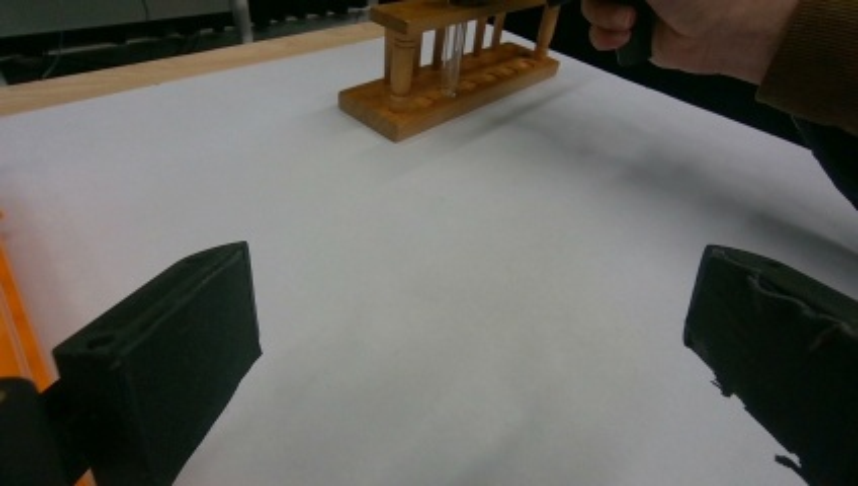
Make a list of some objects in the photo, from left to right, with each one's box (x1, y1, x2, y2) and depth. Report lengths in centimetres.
1. wooden test tube rack: [338, 0, 561, 142]; 35.1 cm
2. glass test tube: [441, 22, 467, 97]; 33.9 cm

